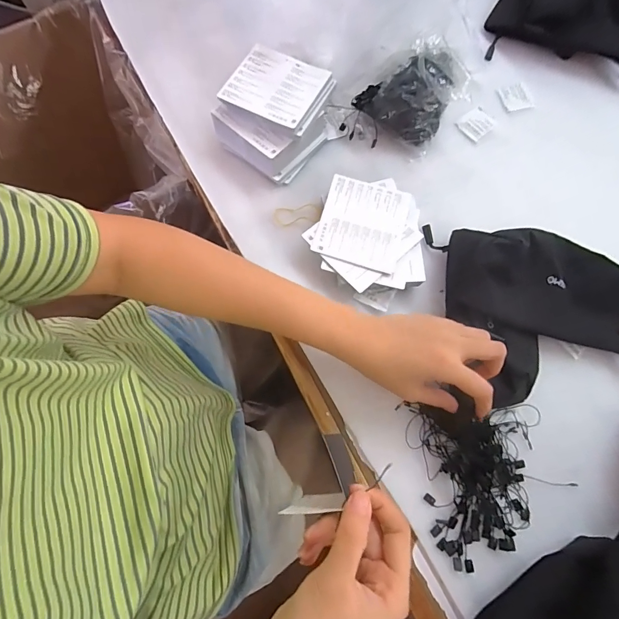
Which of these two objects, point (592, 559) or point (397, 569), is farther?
point (592, 559)

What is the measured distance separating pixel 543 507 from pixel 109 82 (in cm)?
108.1

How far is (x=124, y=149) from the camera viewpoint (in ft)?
3.021

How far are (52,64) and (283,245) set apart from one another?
2.575 feet

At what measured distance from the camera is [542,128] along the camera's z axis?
0.506m

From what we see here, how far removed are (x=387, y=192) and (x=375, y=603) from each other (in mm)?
375

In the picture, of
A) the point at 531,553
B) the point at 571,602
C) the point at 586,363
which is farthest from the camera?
the point at 586,363

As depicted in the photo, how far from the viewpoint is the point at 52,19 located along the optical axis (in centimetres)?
80.1

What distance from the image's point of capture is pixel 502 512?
36.3cm

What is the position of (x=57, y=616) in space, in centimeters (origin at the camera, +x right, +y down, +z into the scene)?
(-14.2, 17.3, 22.0)

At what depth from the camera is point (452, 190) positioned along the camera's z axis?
479 mm

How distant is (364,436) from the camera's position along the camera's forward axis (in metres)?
0.389

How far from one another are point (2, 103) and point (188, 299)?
2.529ft

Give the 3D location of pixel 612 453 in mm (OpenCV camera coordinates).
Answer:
(299, 142, 385)

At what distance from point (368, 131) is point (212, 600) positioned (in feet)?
1.753

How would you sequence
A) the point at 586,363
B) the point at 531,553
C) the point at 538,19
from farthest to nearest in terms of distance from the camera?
the point at 538,19 → the point at 586,363 → the point at 531,553

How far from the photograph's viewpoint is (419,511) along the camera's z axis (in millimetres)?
367

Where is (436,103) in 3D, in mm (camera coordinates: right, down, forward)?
(155, -252, 478)

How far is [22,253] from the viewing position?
0.236 m

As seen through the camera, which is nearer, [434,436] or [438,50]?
[434,436]

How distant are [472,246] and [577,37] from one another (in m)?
0.359

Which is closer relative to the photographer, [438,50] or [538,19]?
[438,50]

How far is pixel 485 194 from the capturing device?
47.2cm
